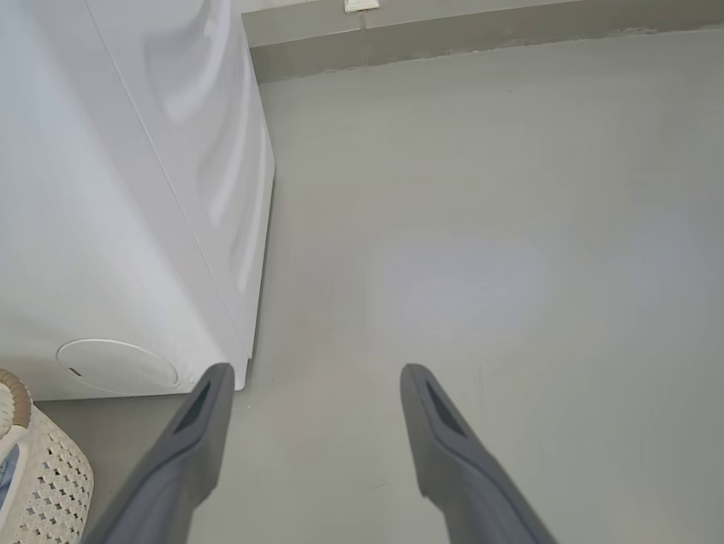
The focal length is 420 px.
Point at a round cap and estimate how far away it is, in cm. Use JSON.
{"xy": [115, 366], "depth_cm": 38.8}
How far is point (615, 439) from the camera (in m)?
0.356
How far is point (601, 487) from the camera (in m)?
0.335
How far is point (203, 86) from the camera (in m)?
0.358
